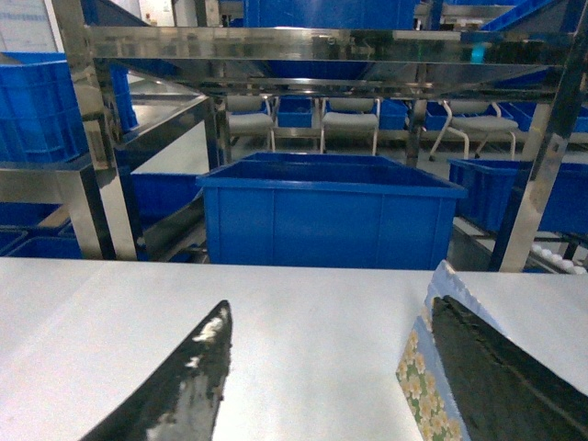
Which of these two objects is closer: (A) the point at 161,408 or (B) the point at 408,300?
(A) the point at 161,408

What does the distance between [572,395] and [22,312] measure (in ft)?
2.046

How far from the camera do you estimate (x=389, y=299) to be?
1.781 ft

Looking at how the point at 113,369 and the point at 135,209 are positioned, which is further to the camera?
the point at 135,209

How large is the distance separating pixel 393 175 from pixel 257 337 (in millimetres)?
623

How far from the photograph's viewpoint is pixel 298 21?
0.724m

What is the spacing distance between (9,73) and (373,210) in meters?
0.613

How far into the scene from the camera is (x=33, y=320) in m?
0.494

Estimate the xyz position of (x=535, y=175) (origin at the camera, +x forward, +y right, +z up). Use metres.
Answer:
(0.538, 0.337, 0.076)

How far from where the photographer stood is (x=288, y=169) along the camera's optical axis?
974 mm

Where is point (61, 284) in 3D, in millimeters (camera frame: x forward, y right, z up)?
(557, -365, -87)

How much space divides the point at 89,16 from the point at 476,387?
602mm

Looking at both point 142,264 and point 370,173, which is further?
point 370,173

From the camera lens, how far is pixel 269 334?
0.477 metres

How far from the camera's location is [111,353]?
0.446 metres

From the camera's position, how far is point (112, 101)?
0.544 meters

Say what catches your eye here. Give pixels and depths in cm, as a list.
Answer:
- flowered bag (424, 398): 35.2 cm

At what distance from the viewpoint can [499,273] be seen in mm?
602
